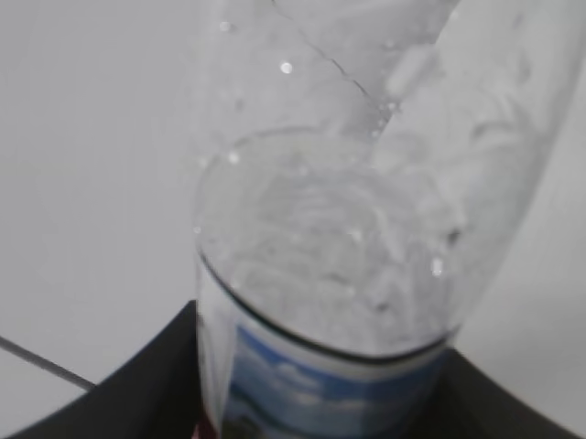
Operator: What's the depth to the surface at (x=146, y=105)?
Robot: Roughly 332 mm
Operator: Which is farther away in this picture, the surface at (x=11, y=76) or the surface at (x=491, y=353)?
Robot: The surface at (x=11, y=76)
Operator: Which is nearer to us in this shot, the surface at (x=38, y=353) or the surface at (x=199, y=392)?
Robot: The surface at (x=199, y=392)
Operator: Please tell me the depth of the surface at (x=20, y=22) as seen from the camera.
Robot: Roughly 315 mm
Operator: What's the camera depth reading for the surface at (x=37, y=254)?
Robot: Roughly 331 mm
Operator: Measure the surface at (x=491, y=353) to the surface at (x=11, y=76), straight line.
Robot: Roughly 353 mm
